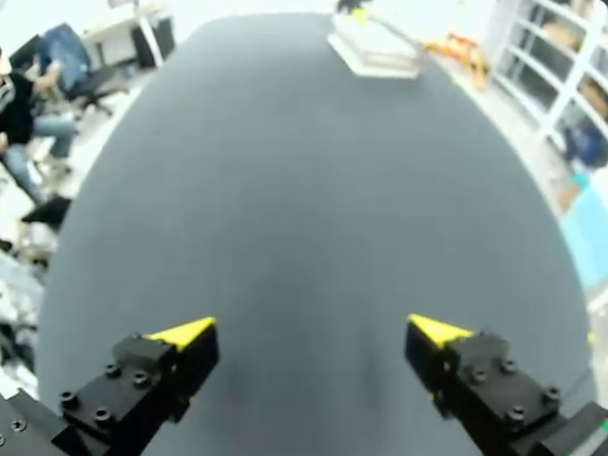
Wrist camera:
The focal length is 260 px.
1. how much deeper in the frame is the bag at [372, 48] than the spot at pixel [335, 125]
About 2.4 inches.
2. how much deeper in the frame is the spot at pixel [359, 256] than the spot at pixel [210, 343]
About 4.7 inches.
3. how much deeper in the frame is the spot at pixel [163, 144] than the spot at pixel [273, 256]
About 3.0 inches.
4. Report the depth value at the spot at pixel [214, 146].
About 11.6 inches.
